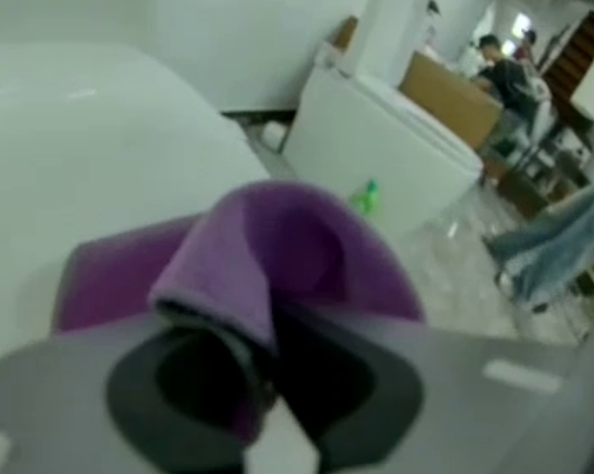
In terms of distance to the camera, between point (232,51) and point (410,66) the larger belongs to point (410,66).
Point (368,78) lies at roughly 0.760 m from the camera.
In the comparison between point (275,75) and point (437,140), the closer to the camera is point (437,140).
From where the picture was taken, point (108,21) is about 0.201 m away.
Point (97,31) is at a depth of 0.200 m.
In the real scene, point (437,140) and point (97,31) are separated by 0.806 m, point to point.
